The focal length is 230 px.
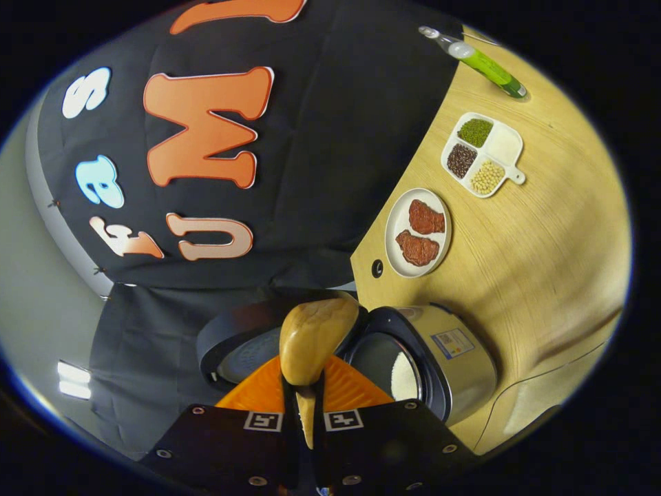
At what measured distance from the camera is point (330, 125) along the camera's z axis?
444 mm

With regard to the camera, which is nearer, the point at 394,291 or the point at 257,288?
the point at 394,291

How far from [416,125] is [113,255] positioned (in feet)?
4.455

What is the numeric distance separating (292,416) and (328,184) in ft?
1.965

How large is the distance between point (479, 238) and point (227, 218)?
67.5cm

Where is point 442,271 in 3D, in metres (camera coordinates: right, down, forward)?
(0.231, 0.053, 0.408)

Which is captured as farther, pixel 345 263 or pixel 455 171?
pixel 345 263

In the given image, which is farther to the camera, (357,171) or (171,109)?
(357,171)

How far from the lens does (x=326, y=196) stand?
0.629 meters

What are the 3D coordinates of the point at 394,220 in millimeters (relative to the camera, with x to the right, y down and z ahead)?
(168, -79, 550)

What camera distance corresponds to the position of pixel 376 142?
0.494 meters

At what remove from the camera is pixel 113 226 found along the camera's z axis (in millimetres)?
547

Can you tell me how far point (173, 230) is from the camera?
636 mm

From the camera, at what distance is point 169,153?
1.326 ft

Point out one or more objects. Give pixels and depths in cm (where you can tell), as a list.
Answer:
- cooker [442, 362]: 18.8 cm
- counter [546, 262]
- plate [418, 232]: 47.0 cm
- green bottle [480, 62]

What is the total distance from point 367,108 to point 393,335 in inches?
20.34

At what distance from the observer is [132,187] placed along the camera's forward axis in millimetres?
457

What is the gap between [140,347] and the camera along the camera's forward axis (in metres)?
0.655
